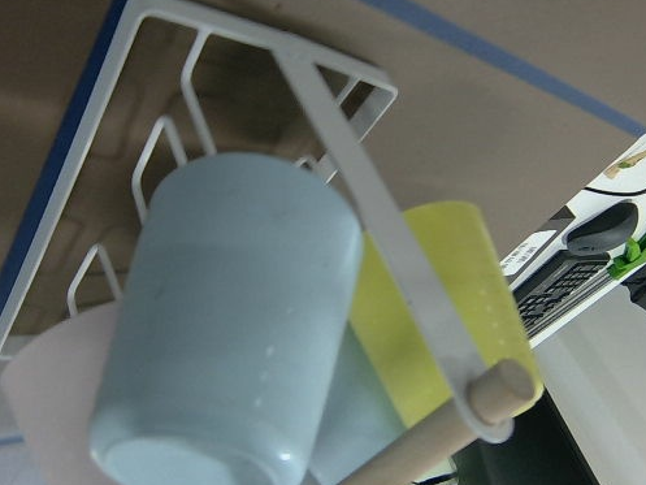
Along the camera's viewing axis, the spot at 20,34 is 21.1 centimetres out.
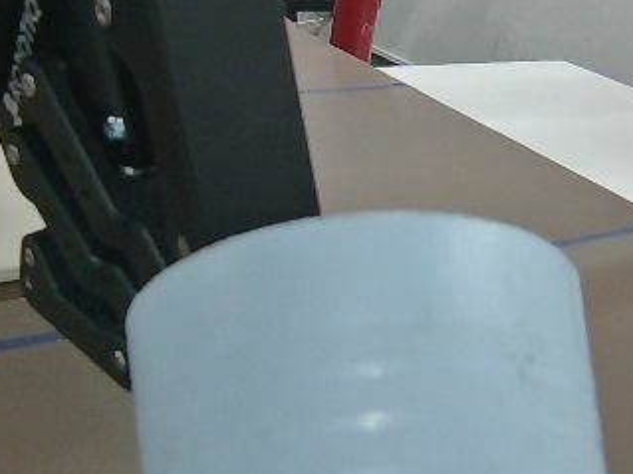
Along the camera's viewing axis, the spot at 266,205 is 18.0 centimetres out.
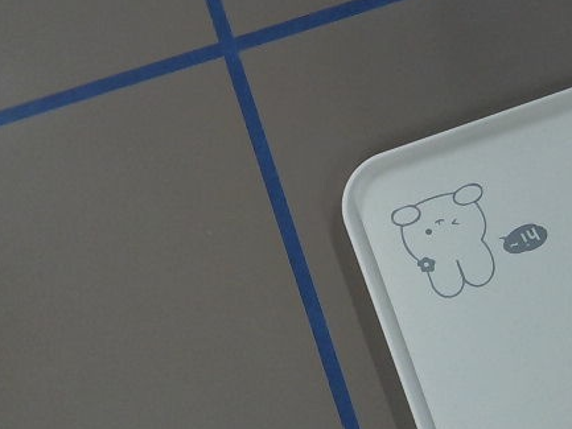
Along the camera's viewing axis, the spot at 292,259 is 38.6 centimetres out.
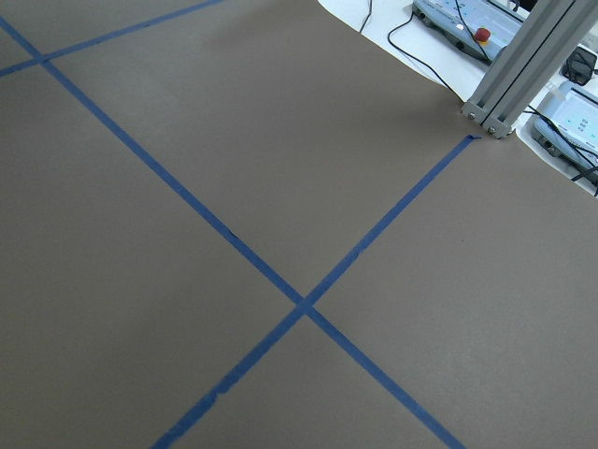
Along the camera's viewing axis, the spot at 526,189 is 53.4 centimetres out.
